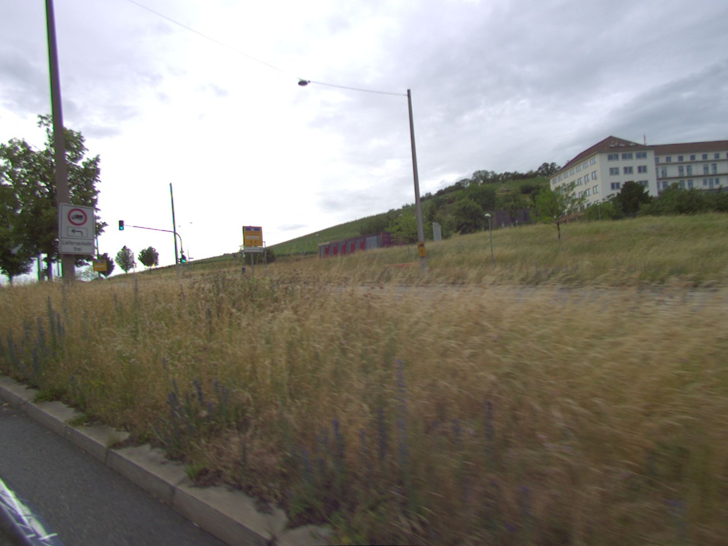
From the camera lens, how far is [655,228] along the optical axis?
36.2 m

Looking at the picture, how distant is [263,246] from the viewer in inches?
1659

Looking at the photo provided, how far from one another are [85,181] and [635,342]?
2487 cm

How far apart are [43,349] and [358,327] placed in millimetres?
4780

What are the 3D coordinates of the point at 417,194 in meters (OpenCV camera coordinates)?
(3.37, -4.77, 28.51)

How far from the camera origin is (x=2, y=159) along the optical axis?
19741mm

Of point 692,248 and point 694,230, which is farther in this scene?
point 694,230

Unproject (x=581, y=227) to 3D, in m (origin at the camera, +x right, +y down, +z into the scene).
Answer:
(20.55, -4.17, 42.46)

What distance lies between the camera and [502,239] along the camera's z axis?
4429 cm

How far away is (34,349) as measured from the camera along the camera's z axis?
7.20m

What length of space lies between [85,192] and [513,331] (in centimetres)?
2342

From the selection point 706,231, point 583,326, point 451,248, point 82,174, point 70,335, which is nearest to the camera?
point 583,326

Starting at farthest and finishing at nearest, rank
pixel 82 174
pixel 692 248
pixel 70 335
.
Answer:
pixel 692 248 → pixel 82 174 → pixel 70 335

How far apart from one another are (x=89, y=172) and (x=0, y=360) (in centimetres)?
1745

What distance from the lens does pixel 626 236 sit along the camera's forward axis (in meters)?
34.6

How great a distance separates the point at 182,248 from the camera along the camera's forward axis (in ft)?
171

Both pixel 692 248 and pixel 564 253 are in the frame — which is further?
pixel 564 253

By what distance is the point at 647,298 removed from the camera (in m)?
4.48

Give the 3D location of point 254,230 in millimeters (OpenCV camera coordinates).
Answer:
(-10085, -3790, 41883)

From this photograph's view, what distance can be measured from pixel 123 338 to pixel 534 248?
109 ft

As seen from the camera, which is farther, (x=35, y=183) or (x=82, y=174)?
(x=82, y=174)

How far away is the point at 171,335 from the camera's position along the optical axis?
7778 millimetres

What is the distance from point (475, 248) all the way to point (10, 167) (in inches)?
1252
